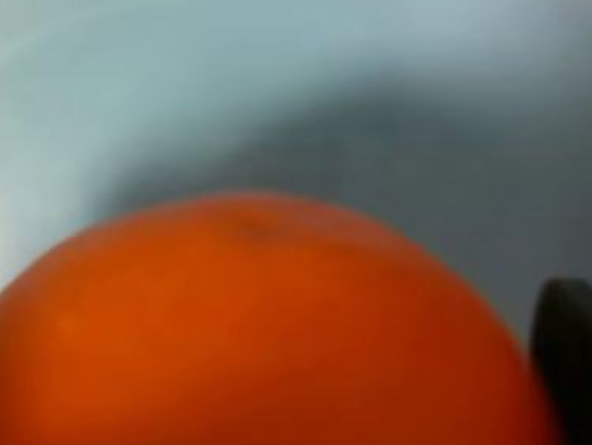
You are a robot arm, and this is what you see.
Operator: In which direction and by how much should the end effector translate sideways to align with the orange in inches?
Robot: Best guess: 0.2 inches to the left.
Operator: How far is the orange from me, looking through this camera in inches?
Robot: That's 3.6 inches.
